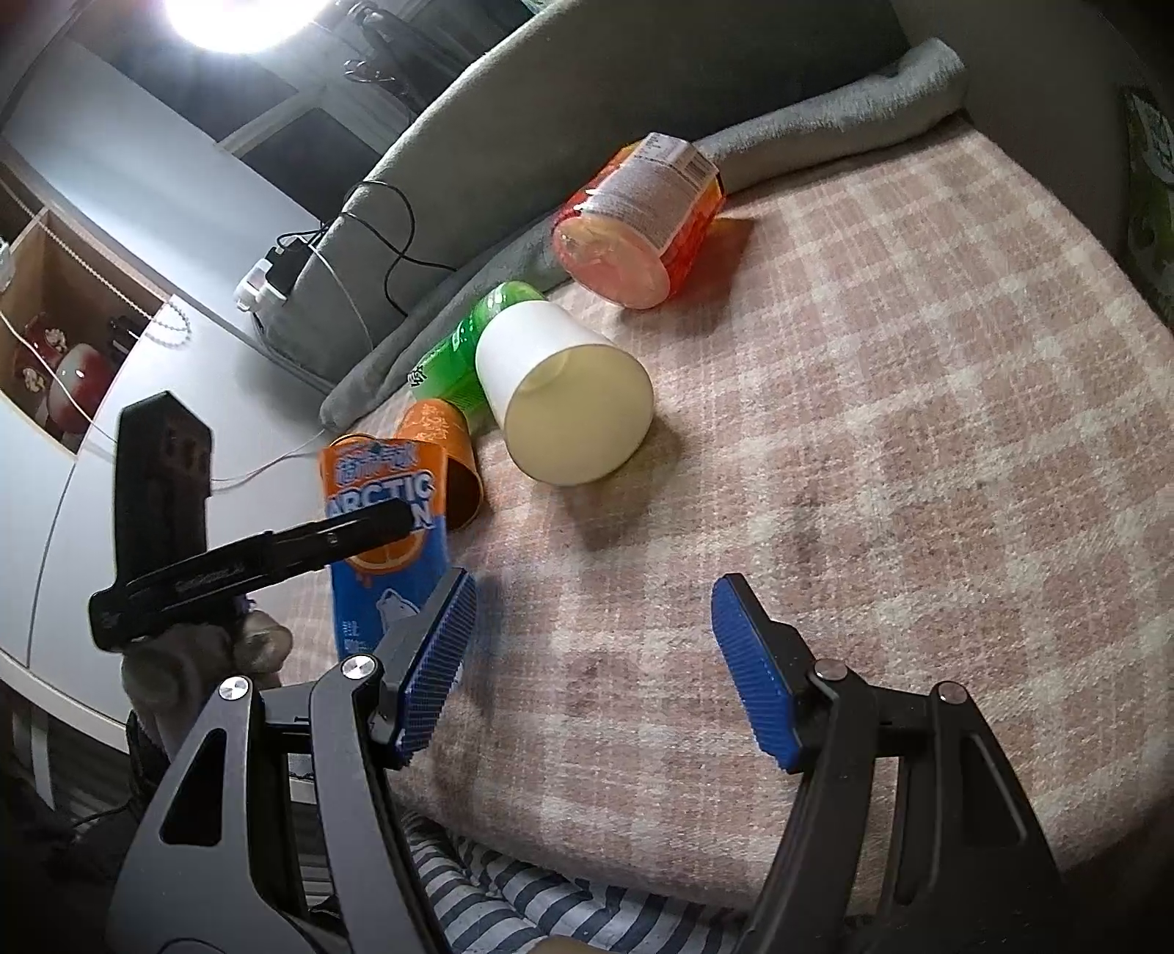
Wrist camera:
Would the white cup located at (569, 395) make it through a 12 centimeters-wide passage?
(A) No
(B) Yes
B
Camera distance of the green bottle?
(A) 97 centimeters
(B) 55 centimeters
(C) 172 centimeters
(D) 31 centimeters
D
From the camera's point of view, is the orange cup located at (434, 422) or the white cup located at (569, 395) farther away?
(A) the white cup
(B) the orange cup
B
